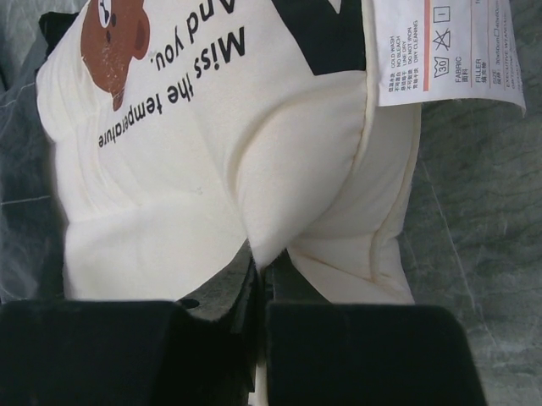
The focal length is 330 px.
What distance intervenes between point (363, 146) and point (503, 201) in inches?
3.60

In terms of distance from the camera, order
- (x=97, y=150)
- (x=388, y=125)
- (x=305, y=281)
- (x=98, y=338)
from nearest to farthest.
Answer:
(x=98, y=338)
(x=305, y=281)
(x=388, y=125)
(x=97, y=150)

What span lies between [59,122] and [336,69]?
0.241 metres

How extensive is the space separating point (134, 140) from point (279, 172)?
106 millimetres

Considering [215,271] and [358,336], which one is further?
[215,271]

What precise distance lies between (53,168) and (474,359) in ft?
1.086

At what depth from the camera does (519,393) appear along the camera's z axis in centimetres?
16.9

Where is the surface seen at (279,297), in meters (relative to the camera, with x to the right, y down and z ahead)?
(0.000, 0.022, 0.078)

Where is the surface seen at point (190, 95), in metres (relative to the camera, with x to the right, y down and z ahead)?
(-0.038, -0.046, 0.143)

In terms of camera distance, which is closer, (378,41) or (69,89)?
(378,41)

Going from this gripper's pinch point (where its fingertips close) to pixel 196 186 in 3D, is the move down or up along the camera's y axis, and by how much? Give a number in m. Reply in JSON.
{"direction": "up", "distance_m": 0.026}

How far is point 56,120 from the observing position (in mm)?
260

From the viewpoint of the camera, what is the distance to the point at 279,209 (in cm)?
11.6

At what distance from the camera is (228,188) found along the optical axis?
132 millimetres

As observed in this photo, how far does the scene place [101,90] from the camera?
20.2 centimetres

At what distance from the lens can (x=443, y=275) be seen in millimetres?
181

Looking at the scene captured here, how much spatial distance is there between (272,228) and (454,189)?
10.9cm

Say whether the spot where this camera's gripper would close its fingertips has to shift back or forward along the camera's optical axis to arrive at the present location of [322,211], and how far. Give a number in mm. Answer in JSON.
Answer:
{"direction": "back", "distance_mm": 27}

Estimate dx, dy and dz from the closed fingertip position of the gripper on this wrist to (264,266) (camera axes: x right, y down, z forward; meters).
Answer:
(0.001, 0.001, -0.047)

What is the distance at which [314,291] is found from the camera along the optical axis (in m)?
0.084

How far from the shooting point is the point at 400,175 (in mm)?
133

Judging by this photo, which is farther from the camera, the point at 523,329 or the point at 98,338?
the point at 523,329

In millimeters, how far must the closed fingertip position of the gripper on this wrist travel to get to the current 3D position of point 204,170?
43

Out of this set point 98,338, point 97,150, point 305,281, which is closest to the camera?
point 98,338

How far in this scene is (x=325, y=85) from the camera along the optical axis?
0.366ft

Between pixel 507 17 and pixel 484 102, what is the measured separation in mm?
59

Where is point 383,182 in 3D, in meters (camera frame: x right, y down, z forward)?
(0.041, -0.008, 0.130)
